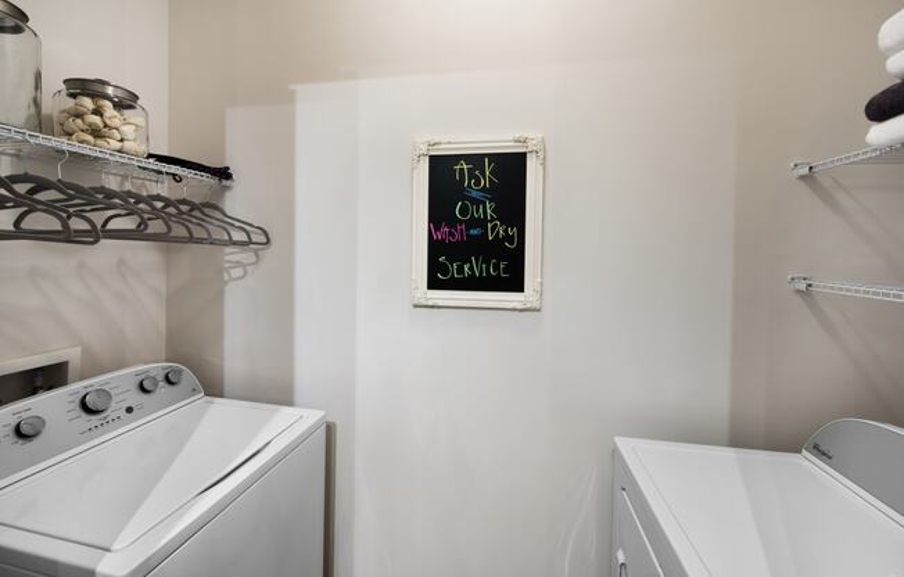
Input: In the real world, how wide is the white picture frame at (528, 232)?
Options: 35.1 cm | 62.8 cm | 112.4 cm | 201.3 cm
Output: 35.1 cm
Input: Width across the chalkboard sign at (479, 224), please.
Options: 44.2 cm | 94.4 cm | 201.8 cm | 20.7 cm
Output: 44.2 cm
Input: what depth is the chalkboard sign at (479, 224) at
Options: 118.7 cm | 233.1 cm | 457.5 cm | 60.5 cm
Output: 118.7 cm
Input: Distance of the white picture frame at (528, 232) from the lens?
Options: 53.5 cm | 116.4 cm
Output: 116.4 cm
